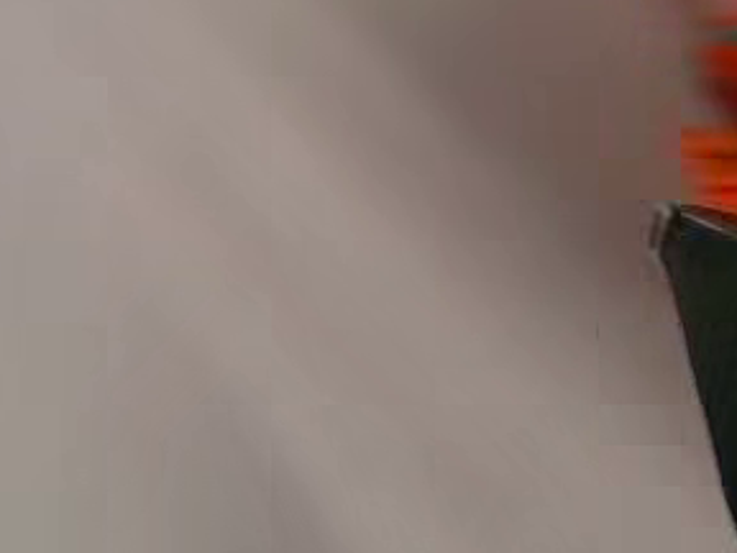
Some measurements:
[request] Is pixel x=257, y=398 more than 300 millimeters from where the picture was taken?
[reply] Nope.
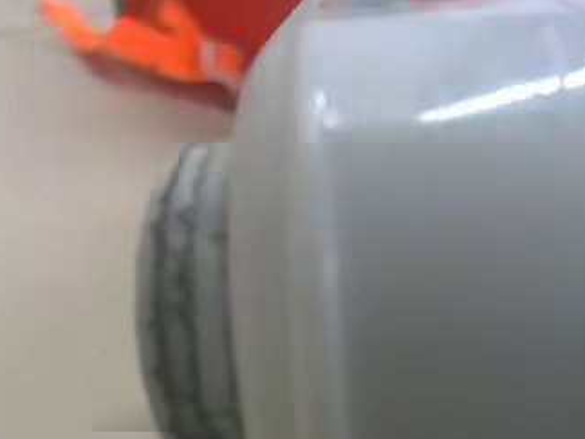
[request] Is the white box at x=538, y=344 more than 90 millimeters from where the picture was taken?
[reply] Nope.
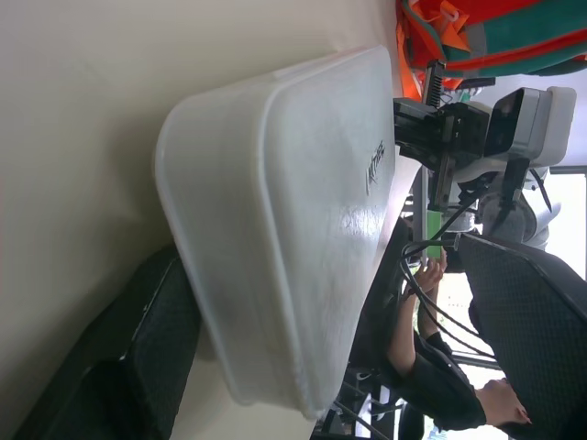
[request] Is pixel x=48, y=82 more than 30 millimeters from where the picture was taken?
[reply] Yep.
